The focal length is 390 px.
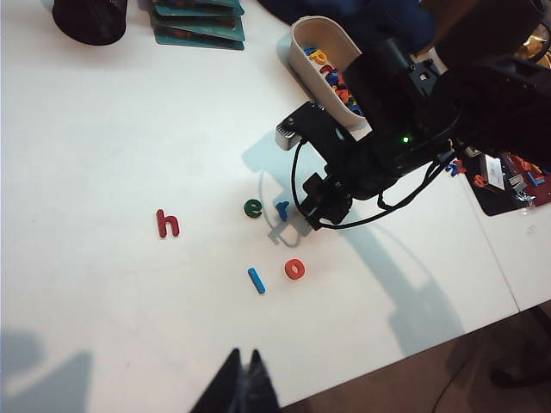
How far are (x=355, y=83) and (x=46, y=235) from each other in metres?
0.331

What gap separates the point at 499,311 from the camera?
59.5 centimetres

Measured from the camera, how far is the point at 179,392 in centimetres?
37.7

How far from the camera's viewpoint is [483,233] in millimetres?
652

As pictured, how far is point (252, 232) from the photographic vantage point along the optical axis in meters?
0.476

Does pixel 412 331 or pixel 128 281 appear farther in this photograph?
pixel 412 331

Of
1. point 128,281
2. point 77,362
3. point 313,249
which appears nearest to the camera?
point 77,362

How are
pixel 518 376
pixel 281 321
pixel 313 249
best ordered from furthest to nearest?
pixel 518 376, pixel 313 249, pixel 281 321

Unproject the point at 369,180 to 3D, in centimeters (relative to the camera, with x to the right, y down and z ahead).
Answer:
(8.9, -2.8, 39.8)

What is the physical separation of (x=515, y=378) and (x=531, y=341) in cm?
22.9

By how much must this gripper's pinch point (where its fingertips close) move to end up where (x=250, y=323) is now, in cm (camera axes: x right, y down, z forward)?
(-2.6, 9.0, 33.7)

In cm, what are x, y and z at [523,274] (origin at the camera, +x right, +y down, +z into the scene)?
(40.1, 11.1, 65.3)

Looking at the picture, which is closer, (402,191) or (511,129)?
(511,129)

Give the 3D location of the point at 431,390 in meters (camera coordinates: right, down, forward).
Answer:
(0.516, 0.634, 1.362)

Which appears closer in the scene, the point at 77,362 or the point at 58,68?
the point at 77,362

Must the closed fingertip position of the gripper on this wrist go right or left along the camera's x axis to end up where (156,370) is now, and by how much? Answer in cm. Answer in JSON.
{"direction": "left", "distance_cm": 11.2}

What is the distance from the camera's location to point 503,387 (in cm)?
148.9

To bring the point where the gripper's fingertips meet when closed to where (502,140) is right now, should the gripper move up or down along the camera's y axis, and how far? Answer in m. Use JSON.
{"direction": "up", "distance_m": 0.087}

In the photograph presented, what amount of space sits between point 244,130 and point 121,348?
306 millimetres

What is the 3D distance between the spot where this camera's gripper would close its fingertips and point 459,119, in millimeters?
271

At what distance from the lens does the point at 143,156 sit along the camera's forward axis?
0.458 metres

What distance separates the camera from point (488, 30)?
75.2cm

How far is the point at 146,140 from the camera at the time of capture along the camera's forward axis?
0.468 m

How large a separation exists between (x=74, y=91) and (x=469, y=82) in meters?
0.415

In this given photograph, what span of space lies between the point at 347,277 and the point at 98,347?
295mm

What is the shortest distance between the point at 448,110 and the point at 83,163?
0.367 metres

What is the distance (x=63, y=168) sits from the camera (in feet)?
1.363
